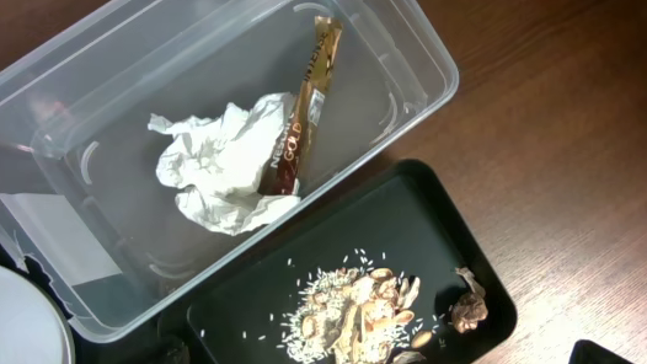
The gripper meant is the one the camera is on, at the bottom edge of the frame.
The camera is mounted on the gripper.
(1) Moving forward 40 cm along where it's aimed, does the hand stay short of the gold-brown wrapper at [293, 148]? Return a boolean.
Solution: false
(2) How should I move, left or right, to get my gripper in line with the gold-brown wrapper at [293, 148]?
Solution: left
